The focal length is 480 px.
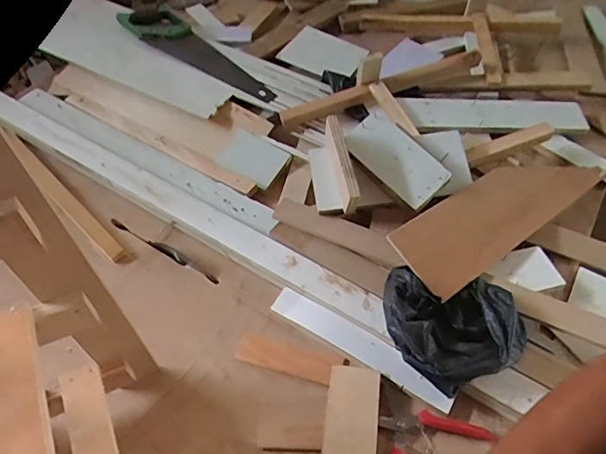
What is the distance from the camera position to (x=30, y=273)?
0.45 meters

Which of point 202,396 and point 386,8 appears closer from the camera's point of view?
point 202,396

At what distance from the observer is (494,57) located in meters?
1.08

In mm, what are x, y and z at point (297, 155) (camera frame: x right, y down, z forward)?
(-11, -141, 942)

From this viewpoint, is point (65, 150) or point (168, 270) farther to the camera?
point (65, 150)

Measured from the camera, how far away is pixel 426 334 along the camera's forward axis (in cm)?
67.8

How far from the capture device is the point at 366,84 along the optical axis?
1008 mm

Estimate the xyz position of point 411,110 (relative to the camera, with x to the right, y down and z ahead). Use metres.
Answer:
(0.214, -0.231, 0.952)

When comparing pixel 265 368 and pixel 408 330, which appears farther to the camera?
pixel 265 368

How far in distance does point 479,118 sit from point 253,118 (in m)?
0.46

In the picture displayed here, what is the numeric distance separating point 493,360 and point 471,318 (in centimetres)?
7.0

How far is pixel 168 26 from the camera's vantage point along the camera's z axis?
113.1 centimetres

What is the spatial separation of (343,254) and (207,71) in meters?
0.52

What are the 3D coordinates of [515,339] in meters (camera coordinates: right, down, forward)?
(0.297, 0.157, 0.675)

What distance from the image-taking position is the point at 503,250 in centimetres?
80.7

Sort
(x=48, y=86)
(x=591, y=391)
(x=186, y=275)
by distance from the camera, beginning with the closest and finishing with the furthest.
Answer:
(x=591, y=391)
(x=186, y=275)
(x=48, y=86)

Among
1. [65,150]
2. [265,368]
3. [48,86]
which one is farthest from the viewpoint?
[48,86]

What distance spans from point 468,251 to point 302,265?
0.27 m

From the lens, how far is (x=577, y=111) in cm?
109.4

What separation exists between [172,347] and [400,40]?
0.96 meters

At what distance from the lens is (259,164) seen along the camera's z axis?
0.93 metres

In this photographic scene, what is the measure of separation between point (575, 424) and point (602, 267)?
0.59 metres

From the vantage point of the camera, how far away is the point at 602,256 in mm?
832
